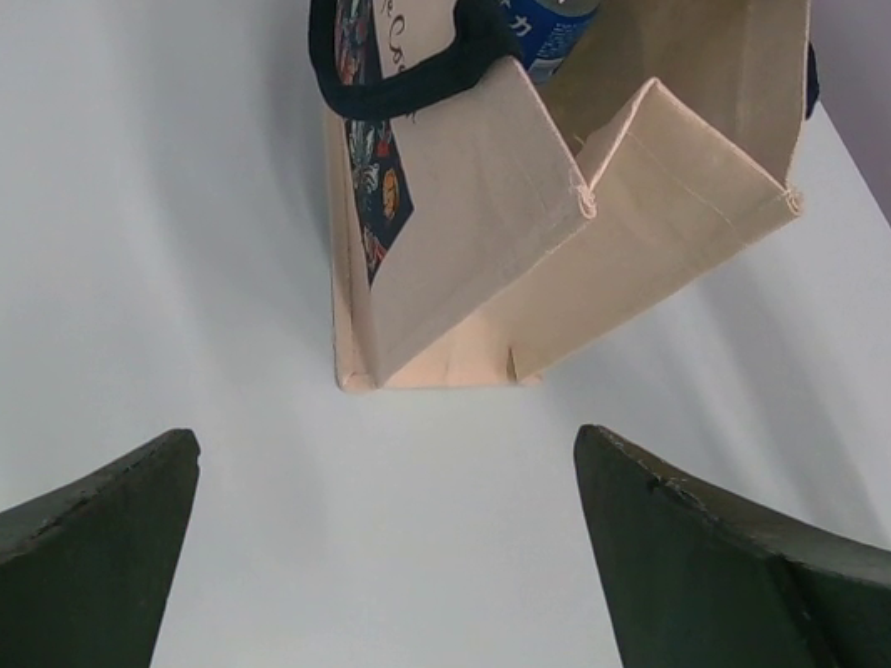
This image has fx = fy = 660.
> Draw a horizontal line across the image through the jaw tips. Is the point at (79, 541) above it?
No.
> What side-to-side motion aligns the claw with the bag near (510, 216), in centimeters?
Maybe 4.7 centimeters to the right.
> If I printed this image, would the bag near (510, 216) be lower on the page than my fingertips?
No.
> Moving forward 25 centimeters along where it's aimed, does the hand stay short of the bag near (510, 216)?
No.
